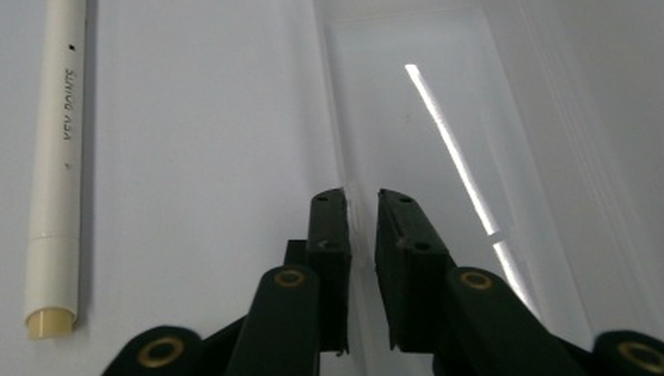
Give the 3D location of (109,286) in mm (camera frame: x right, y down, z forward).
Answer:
(-70, 31, 114)

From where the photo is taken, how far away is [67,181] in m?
0.12

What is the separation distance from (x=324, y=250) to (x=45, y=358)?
9.9 centimetres

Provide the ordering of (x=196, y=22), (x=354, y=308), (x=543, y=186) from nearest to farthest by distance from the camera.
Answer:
1. (x=354, y=308)
2. (x=543, y=186)
3. (x=196, y=22)

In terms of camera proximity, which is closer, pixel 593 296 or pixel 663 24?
pixel 593 296

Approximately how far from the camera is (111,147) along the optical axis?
0.13 metres

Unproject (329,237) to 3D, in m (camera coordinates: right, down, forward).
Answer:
(-0.001, 0.010, 0.076)

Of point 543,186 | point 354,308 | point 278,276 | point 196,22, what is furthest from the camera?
point 196,22

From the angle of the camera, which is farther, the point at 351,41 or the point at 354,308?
the point at 351,41

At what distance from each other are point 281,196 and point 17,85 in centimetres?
11.2

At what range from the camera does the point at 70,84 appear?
0.13 meters

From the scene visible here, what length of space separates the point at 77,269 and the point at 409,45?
0.455 ft

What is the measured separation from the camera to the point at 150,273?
115 millimetres

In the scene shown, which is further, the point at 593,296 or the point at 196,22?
the point at 196,22

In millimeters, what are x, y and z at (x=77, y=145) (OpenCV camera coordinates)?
(-86, -14, 122)

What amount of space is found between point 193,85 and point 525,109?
12.2 centimetres

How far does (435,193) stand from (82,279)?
4.61 inches

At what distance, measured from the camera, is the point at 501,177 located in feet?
0.41

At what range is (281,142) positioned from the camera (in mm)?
130

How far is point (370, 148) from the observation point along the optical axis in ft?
0.42

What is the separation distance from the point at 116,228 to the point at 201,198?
2.9cm

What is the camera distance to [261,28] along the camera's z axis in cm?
14.6

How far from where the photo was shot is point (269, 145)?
13.0cm
